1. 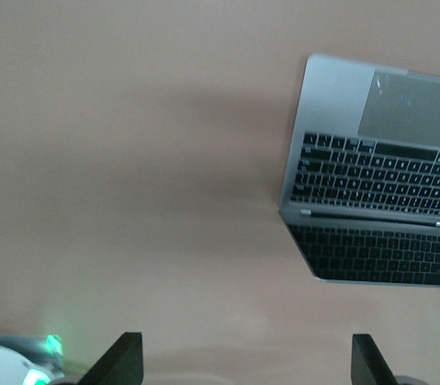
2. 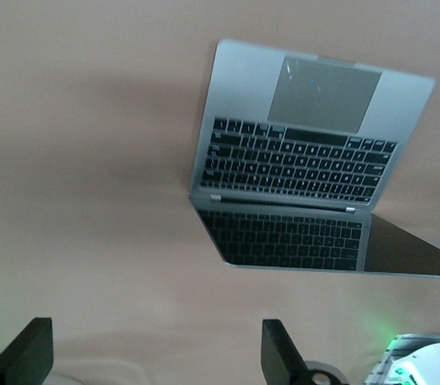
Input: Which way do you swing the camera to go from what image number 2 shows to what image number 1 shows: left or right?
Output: left
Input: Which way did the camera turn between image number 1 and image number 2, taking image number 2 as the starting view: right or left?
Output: left
